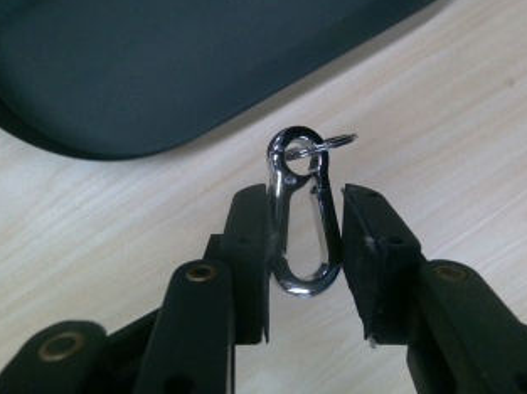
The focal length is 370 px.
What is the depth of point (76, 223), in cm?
19.9
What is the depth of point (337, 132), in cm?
20.9
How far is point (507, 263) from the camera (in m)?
0.23
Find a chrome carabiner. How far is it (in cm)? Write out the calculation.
Position in the image: (287, 181)
Opposite edges: (302, 126), (306, 296)
Apparent span = √((306 - 302)² + (296 - 126)²) = 170 px
Physical span ≈ 4.8 cm
Depth = focal length · physical span / apparent span = 370 · 4.8 / 170 = 10.4 cm
